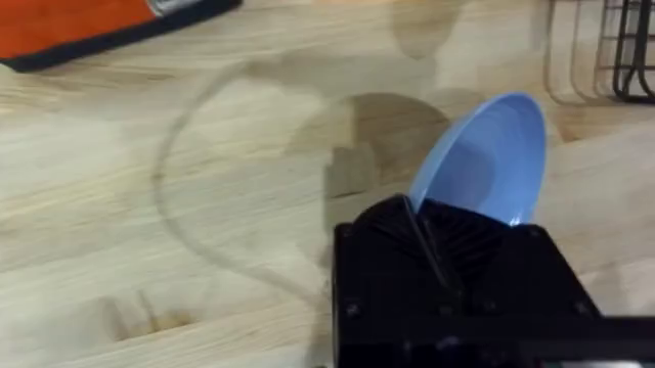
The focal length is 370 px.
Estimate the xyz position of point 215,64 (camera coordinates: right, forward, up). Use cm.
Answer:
(-9.8, 33.5, 11.1)

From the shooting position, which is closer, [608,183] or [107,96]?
[107,96]

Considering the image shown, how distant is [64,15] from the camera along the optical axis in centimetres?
26.5

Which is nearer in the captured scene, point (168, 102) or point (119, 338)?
point (168, 102)

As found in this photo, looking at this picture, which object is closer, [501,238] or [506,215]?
[501,238]

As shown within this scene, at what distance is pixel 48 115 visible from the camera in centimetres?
33.2

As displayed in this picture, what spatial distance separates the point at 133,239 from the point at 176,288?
0.06 m

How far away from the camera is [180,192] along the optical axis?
347 millimetres

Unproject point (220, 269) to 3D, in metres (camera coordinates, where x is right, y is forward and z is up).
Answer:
(-0.100, 0.359, -0.079)

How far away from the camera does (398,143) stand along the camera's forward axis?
35.3 centimetres

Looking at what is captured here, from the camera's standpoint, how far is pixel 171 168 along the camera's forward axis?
0.34m

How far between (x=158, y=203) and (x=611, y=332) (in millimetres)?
339

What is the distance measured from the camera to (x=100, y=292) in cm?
35.5

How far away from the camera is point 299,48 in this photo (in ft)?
1.11

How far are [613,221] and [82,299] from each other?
528 mm

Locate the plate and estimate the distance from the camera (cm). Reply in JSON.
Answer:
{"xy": [481, 168], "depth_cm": 23.7}

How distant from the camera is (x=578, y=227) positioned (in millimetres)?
375

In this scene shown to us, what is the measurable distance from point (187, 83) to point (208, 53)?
1.27 inches
